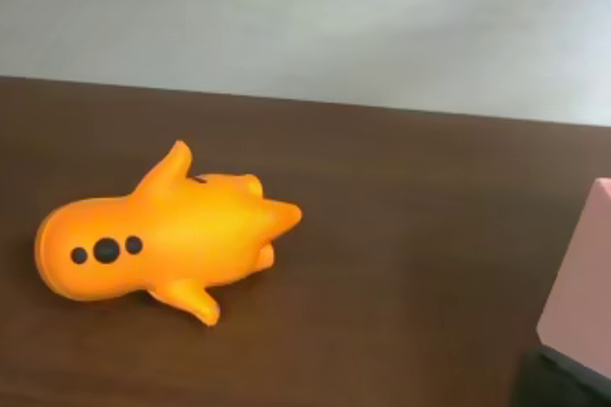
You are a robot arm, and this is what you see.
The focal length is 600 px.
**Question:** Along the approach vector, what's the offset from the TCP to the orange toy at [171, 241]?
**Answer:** About 0.203 metres

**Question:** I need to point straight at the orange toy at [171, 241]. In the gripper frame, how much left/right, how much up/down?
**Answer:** 0.033 metres to the left, 0.104 metres down

